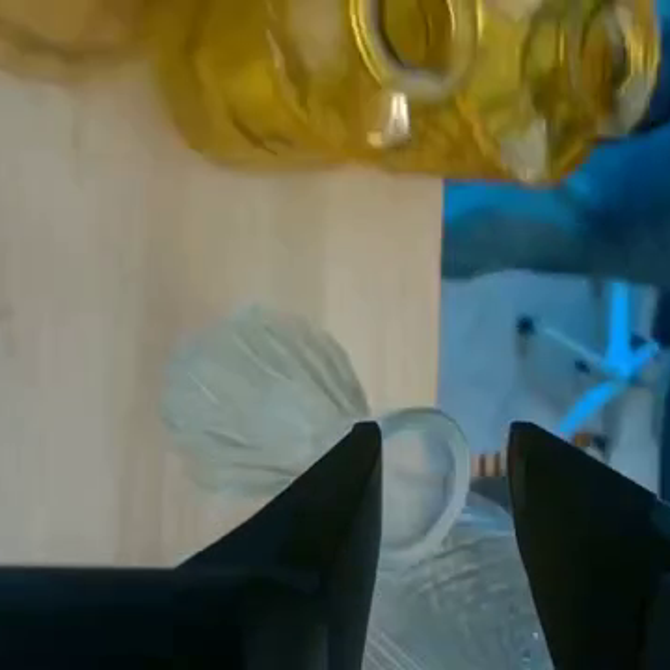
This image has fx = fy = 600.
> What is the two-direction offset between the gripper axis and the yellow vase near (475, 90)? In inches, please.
right 0.6 inches, up 2.5 inches
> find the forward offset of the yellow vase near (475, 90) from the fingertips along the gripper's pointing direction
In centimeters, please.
approx. 8.7 centimeters
